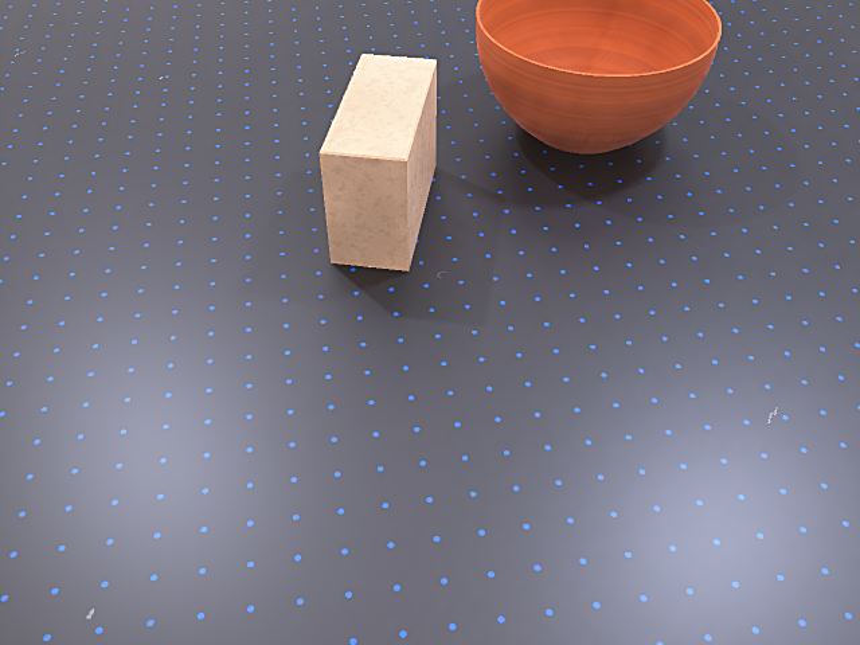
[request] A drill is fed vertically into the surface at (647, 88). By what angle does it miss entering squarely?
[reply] 87°
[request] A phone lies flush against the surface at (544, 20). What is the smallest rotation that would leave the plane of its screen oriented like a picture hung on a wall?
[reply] 21°
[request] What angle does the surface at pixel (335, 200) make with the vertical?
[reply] 0°
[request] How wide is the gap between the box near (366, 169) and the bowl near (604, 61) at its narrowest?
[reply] 3 cm
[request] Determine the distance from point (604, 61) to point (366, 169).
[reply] 21 cm
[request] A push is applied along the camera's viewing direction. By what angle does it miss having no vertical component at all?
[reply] 45°
